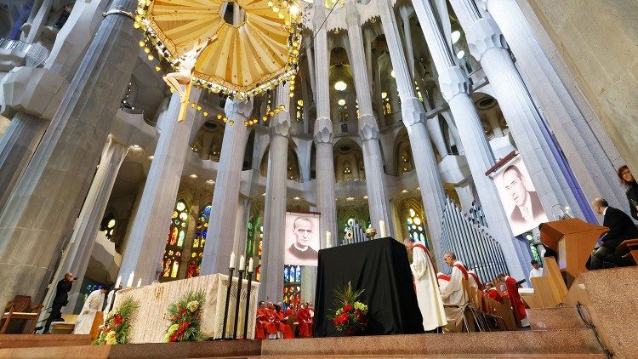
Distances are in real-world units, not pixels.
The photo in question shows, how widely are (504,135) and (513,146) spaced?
6.68 ft

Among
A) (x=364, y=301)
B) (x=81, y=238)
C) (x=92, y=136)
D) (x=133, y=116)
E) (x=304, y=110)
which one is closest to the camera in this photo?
(x=364, y=301)

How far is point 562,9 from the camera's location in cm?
242

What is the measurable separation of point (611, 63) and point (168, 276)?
20704 mm

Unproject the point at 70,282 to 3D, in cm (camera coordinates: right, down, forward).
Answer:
(-554, 228, 684)

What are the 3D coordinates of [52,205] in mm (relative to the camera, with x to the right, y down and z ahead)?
(-4717, 459, 5426)

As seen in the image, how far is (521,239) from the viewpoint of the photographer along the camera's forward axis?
10430 mm

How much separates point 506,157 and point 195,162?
1555 centimetres

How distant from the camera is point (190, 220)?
20.3 m

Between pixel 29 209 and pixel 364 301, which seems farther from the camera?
pixel 29 209

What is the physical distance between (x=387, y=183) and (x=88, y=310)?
17.7 metres

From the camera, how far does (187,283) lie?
411cm

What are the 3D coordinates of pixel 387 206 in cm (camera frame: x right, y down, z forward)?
(351, 138, 1574)

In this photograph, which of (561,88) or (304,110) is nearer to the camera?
(561,88)

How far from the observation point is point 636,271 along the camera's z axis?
2.01 metres

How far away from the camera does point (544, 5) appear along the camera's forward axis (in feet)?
8.38

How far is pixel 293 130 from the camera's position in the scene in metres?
23.0

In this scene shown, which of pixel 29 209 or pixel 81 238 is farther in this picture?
pixel 81 238

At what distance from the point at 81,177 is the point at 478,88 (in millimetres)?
17736

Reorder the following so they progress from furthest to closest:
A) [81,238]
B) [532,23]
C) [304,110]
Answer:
[304,110] > [81,238] > [532,23]

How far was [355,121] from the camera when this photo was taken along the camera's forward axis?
78.3 ft

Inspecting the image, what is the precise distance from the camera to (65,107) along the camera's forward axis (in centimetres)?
612

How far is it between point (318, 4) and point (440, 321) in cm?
2231
